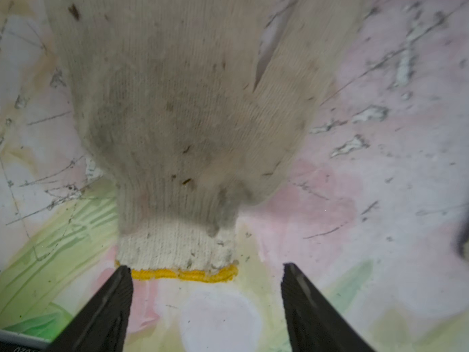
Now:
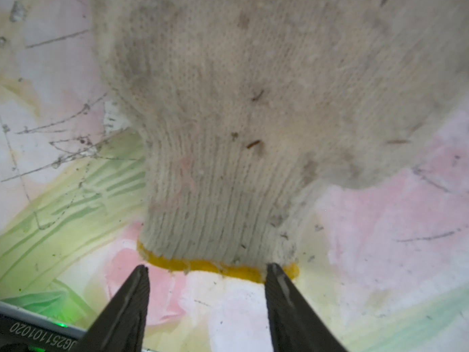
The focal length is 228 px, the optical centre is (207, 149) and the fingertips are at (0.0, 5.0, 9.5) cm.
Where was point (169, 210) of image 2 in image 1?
[135, 233]
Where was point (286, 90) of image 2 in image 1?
[203, 145]
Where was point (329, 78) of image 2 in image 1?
[229, 135]
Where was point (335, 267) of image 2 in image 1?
[265, 263]
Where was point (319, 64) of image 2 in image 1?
[221, 128]
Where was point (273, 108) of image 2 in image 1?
[197, 157]
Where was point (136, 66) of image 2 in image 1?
[104, 139]
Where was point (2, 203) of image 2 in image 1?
[6, 242]
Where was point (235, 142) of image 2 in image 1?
[174, 181]
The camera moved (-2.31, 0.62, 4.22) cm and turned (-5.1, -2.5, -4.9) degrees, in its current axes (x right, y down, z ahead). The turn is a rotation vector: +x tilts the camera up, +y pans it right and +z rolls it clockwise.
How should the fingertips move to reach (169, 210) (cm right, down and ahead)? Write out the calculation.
Same point in image 1: (135, 233)
Lens distortion: small
With the camera's turn undone = (135, 233) rotated by (5.1, 2.5, 4.9) degrees = (142, 204)
Shift in x = 142 - 169 = -27 px
Pixels from centre = 142 - 207 = -65 px
Depth = (focal length * move right - pixels from centre * move ahead) / shift = (228 * (-2.31) - (-65) * 4.22) / (-27) = (-526.68 - (-274.3)) / (-27) = -252.38 / (-27) = 9.3 cm
Right of the camera: about -1.5 cm
Down from the camera: about 2.3 cm
From the fingertips = (right, down, depth) - fingertips = (-1.5, 2.3, 9.3) - (0.0, 5.0, 9.5) = (-1.5, -2.7, -0.2) cm
Between the fingers? no
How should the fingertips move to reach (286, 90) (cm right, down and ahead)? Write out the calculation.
Same point in image 1: (203, 145)
Lens distortion: small
With the camera's turn undone = (203, 145) rotated by (5.1, 2.5, 4.9) degrees = (214, 125)
Shift in x = 214 - 286 = -72 px
Pixels from centre = 214 - 207 = 7 px
Depth = (focal length * move right - pixels from centre * move ahead) / shift = (228 * (-2.31) - 7 * 4.22) / (-72) = (-526.68 - 29.54) / (-72) = -556.22 / (-72) = 7.7 cm
Right of the camera = (x - centre x) * depth / focal length = (286 - 207) * 7.7 / 228 = 2.7 cm
Down from the camera = (y - centre y) * depth / focal length = (90 - 149) * 7.7 / 228 = -2.0 cm
From the fingertips = (right, down, depth) - fingertips = (2.7, -2.0, 7.7) - (0.0, 5.0, 9.5) = (2.7, -7.0, -1.8) cm
Between the fingers? no
